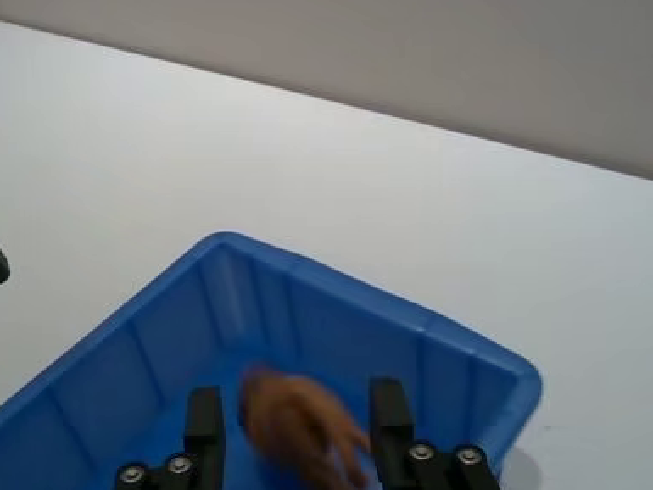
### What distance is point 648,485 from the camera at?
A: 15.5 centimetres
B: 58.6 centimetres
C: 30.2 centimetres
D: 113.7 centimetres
C: 30.2 centimetres

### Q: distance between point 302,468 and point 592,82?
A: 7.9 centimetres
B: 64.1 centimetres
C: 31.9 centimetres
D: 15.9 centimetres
C: 31.9 centimetres

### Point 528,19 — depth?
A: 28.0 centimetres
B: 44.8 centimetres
B: 44.8 centimetres

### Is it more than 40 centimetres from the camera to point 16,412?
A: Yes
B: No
B: No

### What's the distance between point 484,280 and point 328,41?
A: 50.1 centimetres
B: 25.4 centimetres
B: 25.4 centimetres

